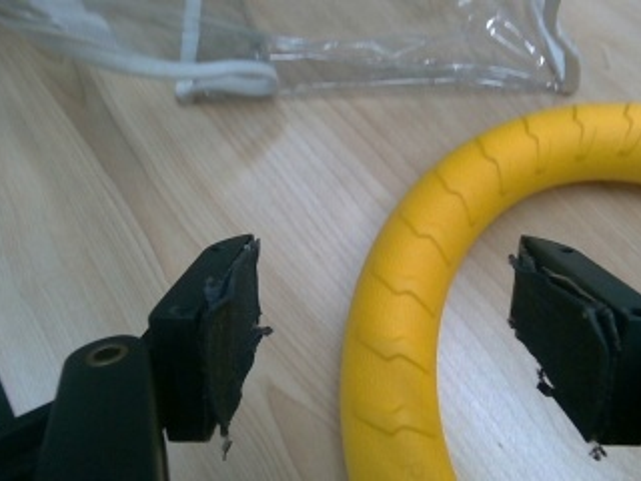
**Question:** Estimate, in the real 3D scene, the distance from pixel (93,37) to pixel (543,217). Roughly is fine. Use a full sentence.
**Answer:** Pixel (93,37) and pixel (543,217) sit about 233 mm from each other.

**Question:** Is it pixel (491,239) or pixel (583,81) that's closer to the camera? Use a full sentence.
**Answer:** Looking at pixel (491,239) and pixel (583,81), the camera sits closer to pixel (491,239).

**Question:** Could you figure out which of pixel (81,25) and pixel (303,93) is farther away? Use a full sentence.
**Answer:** In this photo, of pixel (81,25) and pixel (303,93), the more distant one is pixel (303,93).

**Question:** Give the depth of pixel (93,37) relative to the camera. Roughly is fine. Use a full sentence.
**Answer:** The estimated depth of pixel (93,37) from the camera is 190 mm.

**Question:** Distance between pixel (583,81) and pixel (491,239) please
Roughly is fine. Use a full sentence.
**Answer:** Measured point to point, pixel (583,81) and pixel (491,239) are 132 mm apart.

